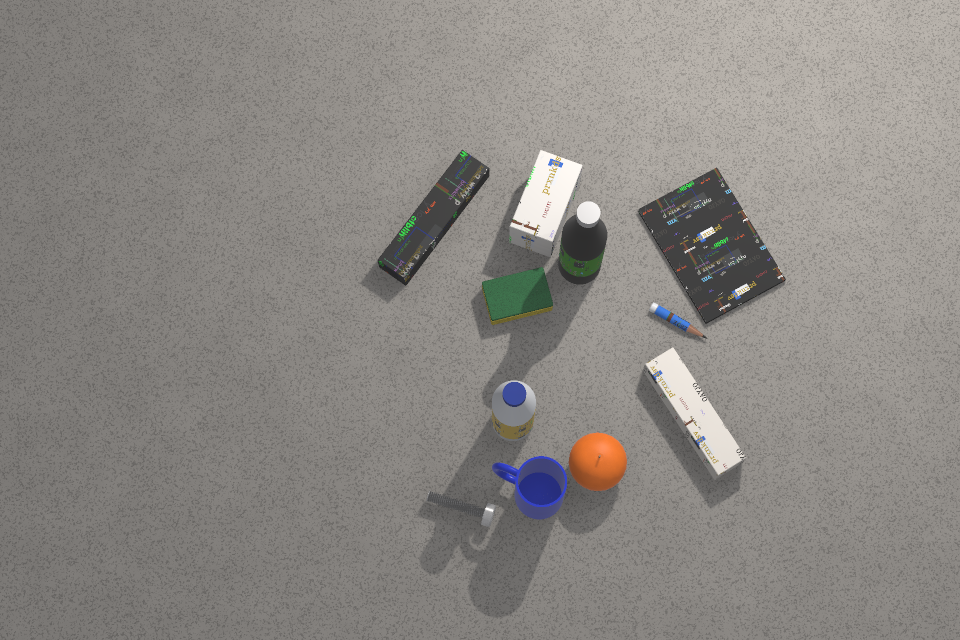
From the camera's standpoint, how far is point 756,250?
2.41 meters

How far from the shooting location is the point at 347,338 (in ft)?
7.86

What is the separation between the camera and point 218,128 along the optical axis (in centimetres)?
247.4

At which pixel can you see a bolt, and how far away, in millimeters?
[464, 507], 2316 millimeters

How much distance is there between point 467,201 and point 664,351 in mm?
345

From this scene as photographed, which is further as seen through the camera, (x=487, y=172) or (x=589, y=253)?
(x=487, y=172)

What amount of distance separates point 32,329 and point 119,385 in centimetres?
14.8

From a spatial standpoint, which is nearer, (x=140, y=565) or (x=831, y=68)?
(x=140, y=565)

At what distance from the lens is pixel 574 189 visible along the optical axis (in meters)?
2.39

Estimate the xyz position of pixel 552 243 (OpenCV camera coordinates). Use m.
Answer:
(0.099, -0.104, 2.360)

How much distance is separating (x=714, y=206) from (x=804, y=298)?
0.587 ft

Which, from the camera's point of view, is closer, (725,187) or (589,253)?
(589,253)

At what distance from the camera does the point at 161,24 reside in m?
2.52

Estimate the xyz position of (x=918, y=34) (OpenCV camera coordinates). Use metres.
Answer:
(0.632, -0.412, 2.503)

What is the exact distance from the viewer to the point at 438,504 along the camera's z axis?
2319 mm

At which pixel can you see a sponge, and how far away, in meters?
[517,296], 2.379 meters

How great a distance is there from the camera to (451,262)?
242.2 centimetres

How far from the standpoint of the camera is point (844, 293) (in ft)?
7.90

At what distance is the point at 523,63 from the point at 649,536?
70.0 cm
